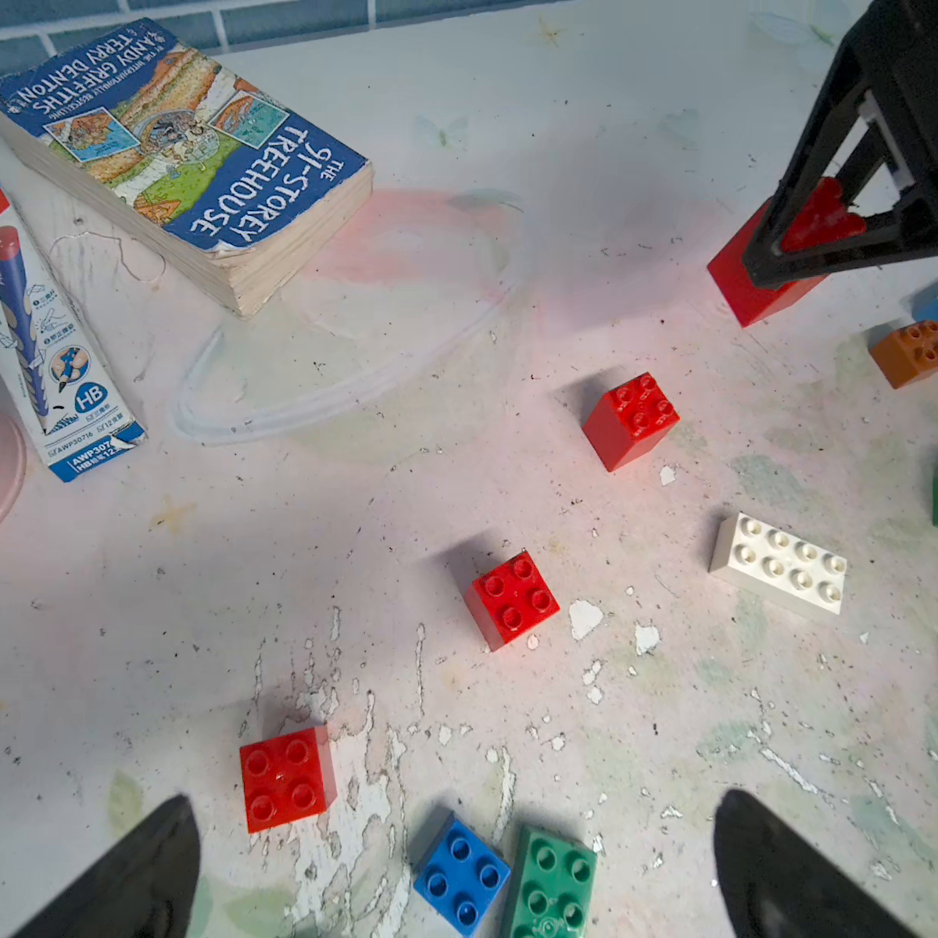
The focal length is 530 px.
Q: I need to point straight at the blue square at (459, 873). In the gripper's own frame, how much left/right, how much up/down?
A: The alignment correction needed for the blue square at (459, 873) in the gripper's frame is 0.1 centimetres to the right and 15.1 centimetres down.
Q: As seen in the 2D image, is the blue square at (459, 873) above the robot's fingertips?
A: No.
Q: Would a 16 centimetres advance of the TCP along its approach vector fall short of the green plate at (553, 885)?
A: No
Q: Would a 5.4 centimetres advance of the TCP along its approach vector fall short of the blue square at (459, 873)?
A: Yes
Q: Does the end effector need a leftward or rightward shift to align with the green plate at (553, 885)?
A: Right, I think.
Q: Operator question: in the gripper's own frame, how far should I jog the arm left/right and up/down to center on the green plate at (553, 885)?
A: Move the gripper 4.3 centimetres to the right and 15.7 centimetres down.
